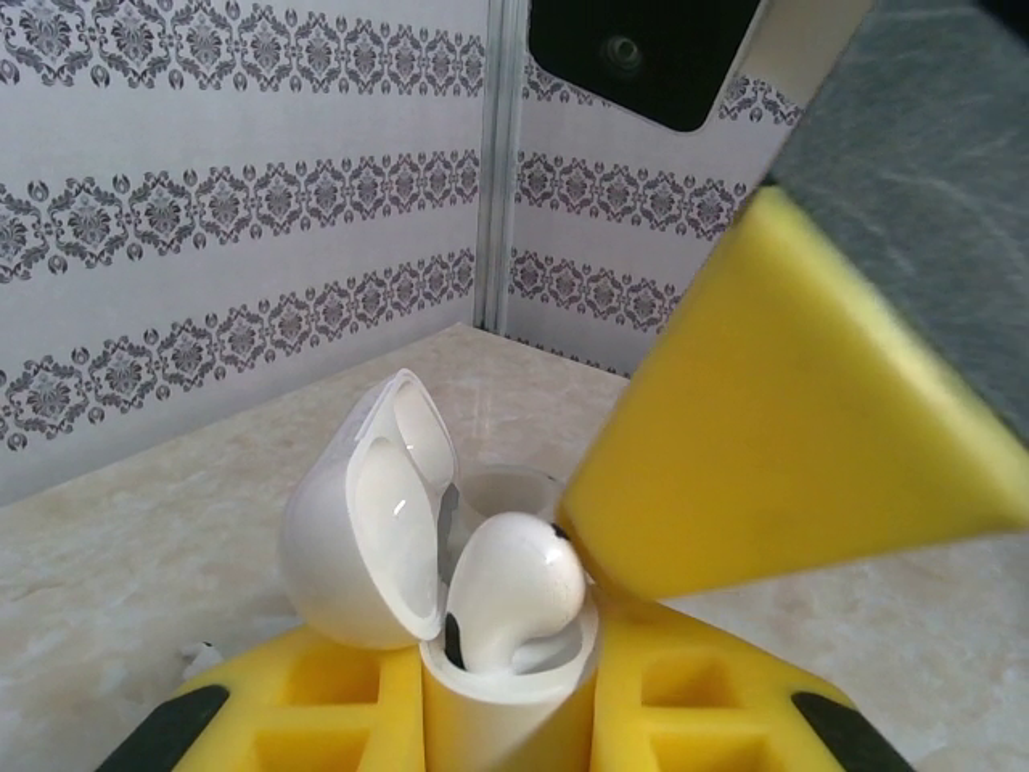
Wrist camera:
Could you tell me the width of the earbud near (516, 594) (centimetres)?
1.4 cm

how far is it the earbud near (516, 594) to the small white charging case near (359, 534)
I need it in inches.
0.7 in

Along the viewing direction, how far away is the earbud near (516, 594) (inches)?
2.7 in

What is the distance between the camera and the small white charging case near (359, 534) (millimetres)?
60 mm

